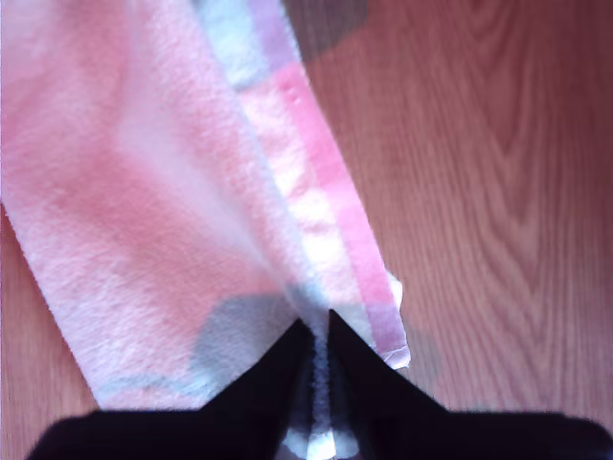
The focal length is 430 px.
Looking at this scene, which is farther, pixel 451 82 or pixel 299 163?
pixel 451 82

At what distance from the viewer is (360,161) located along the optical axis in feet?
0.663

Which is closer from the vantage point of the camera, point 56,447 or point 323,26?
point 56,447

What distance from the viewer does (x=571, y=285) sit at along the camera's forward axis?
0.223m

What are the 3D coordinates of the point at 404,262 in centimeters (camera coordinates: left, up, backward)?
(-4.3, -1.4, -20.5)

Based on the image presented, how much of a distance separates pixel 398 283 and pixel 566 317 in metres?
0.093

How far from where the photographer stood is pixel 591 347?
0.735 ft

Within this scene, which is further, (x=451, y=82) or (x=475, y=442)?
(x=451, y=82)

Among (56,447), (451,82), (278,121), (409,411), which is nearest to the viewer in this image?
(56,447)

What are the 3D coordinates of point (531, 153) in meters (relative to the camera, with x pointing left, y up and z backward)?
(-0.110, 0.040, -0.220)

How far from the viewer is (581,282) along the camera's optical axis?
0.735 feet

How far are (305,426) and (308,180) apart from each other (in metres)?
0.109

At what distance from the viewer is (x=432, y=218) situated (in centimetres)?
20.8

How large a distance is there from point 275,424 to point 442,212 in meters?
0.161

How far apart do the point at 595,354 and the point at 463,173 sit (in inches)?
4.60

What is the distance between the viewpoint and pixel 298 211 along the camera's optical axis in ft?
0.607

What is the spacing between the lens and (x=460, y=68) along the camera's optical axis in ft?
0.702

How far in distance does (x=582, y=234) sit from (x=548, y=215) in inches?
0.88

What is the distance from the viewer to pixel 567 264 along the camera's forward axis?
22.3 cm

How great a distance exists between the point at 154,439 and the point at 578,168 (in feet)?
0.789

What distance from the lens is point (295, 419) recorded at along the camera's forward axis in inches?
3.55

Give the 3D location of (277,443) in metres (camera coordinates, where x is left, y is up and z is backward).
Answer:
(0.006, -0.035, -0.073)

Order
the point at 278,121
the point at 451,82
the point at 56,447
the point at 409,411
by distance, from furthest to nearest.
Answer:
the point at 451,82, the point at 278,121, the point at 409,411, the point at 56,447
